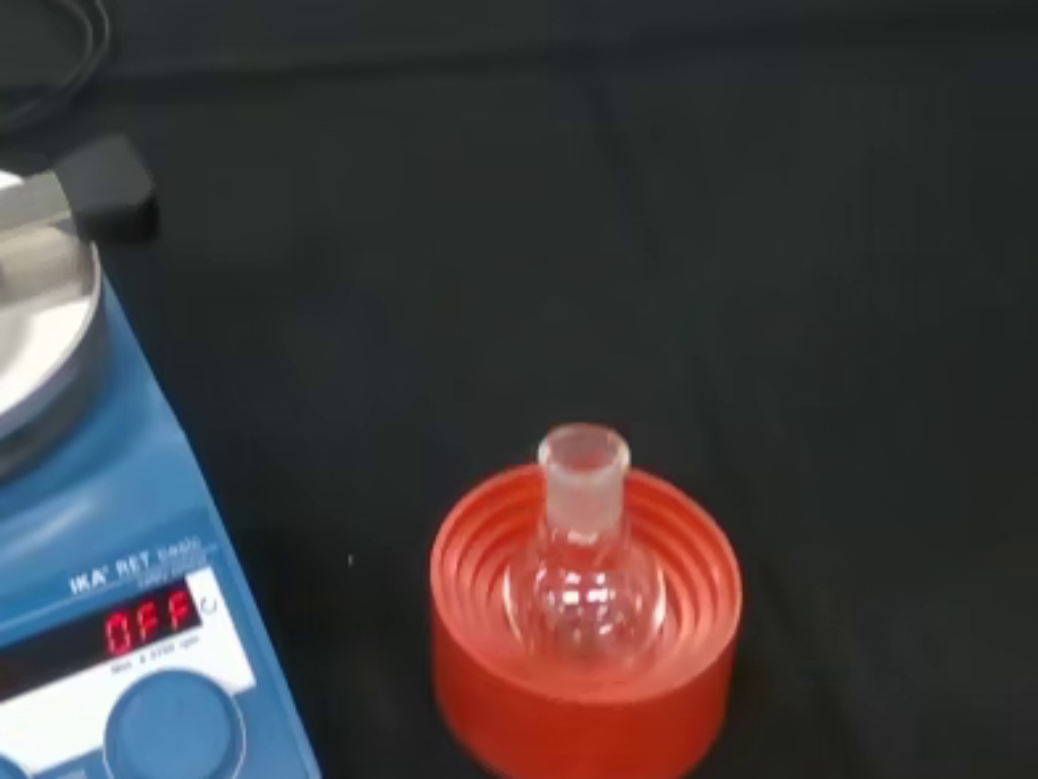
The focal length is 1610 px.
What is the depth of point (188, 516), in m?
0.515
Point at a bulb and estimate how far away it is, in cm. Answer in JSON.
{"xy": [585, 592], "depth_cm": 49.2}
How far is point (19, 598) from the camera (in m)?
0.498
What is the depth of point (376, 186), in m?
0.717
